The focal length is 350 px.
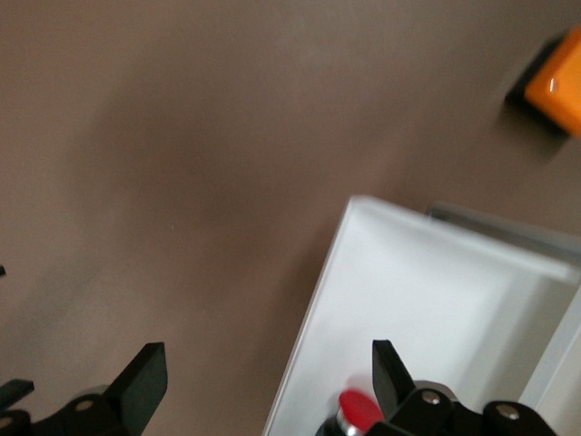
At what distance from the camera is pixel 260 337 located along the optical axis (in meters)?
0.436

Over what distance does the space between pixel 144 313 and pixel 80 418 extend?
1.172ft

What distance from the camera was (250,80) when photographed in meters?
0.377

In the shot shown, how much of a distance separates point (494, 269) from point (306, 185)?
0.735 ft

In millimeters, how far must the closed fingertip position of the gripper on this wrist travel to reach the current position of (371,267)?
115

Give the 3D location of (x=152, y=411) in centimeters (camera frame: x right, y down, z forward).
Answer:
(-5.4, 7.5, 13.5)

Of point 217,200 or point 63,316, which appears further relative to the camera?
point 63,316

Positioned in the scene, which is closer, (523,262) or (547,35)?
(523,262)

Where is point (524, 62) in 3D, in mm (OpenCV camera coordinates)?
(248, -169, 373)

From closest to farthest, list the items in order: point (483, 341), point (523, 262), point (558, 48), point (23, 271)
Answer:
point (523, 262) < point (483, 341) < point (558, 48) < point (23, 271)

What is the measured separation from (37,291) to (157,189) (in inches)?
7.81

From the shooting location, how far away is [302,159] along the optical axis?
15.57 inches

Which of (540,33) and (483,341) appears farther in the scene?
(540,33)

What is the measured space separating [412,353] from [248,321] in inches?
8.92

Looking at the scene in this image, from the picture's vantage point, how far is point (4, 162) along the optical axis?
1.282 ft

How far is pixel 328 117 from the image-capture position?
1.267ft

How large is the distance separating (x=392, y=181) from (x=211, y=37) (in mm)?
251

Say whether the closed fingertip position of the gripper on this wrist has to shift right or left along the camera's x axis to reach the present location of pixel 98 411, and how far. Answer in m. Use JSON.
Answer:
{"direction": "left", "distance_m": 0.045}

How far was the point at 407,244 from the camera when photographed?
24.1cm

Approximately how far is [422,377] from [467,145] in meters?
0.261

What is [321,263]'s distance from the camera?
41.8cm

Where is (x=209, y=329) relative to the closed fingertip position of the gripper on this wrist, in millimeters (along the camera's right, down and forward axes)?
(-92, 76, 269)

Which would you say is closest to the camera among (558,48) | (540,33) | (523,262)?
(523,262)

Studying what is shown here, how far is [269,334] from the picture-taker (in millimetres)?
435

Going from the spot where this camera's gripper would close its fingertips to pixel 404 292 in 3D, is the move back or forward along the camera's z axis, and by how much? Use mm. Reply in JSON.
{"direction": "forward", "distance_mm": 86}

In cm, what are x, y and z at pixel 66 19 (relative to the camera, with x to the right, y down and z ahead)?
(-23.5, -20.8, 36.2)

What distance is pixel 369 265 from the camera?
253 millimetres
